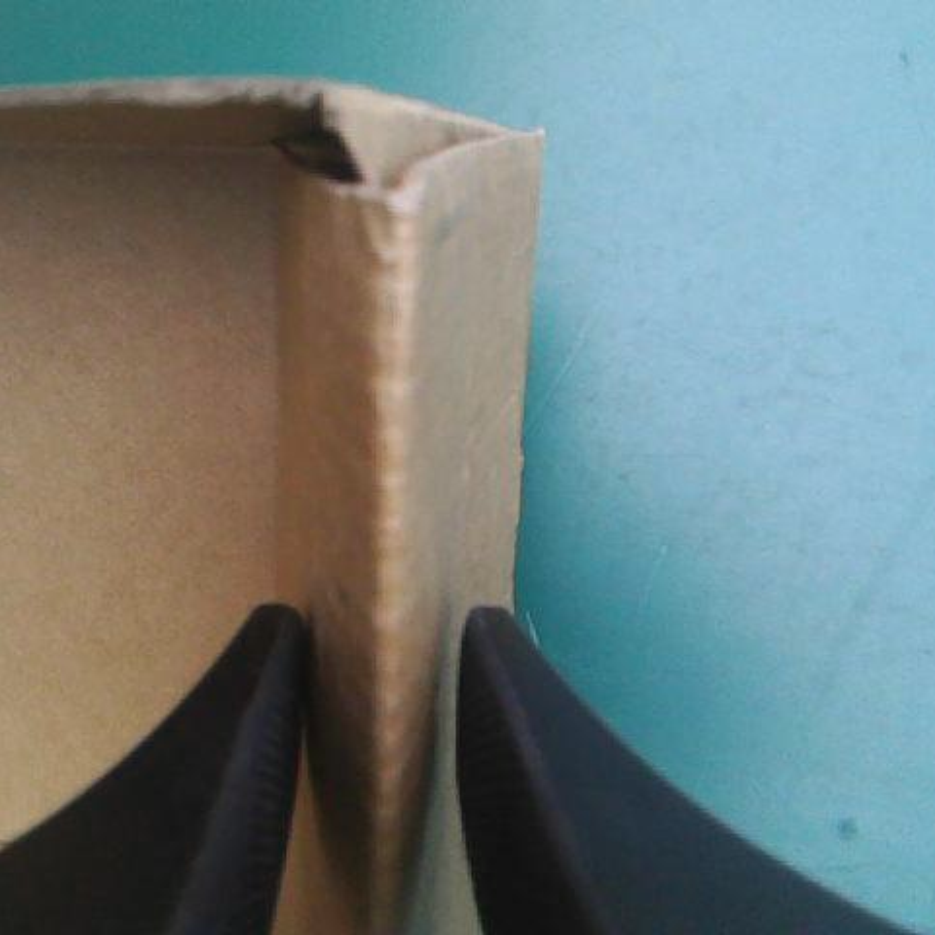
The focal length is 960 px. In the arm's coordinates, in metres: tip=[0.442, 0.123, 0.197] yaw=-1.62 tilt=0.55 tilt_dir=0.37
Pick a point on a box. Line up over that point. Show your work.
Box: pixel (123, 365)
Spot straight below the gripper: (485, 621)
Gap right in the image ≈ -0.068 m
Gap up in the image ≈ 0.052 m
Image right, in the arm's axes = (cos(yaw), sin(yaw)) = (cos(-1.62), sin(-1.62)) = (-0.049, -0.999)
Image up, in the arm's axes = (-sin(yaw), cos(yaw)) = (0.999, -0.049)
Move = gap right · image right + gap up · image up = -0.068 · (-0.049, -0.999) + 0.052 · (0.999, -0.049) = (0.055, 0.065) m
Target = tip + move = (0.442, 0.123) + (0.055, 0.065) = (0.497, 0.188) m
Length of the move = √(0.055² + 0.065²) = 0.085 m
Already lined up (within 0.02 m)? 0.085 ≥ 0.02, so no
